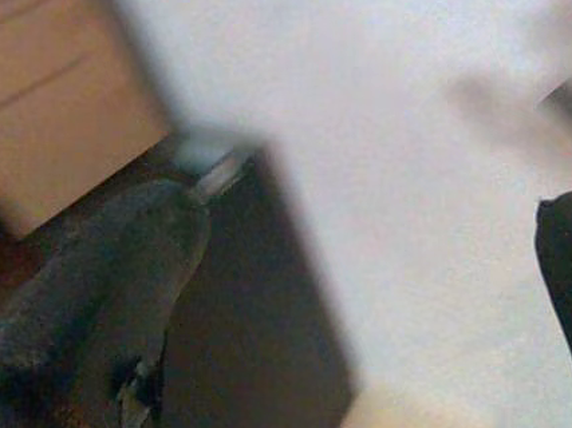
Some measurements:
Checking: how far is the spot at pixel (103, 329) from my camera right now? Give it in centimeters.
6.7 centimeters
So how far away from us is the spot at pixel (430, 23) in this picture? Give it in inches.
14.4 inches
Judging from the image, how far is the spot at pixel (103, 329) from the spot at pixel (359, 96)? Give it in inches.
16.3 inches
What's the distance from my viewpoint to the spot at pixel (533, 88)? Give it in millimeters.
352 millimeters
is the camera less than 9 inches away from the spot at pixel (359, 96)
no
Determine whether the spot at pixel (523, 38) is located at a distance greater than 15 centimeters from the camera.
yes
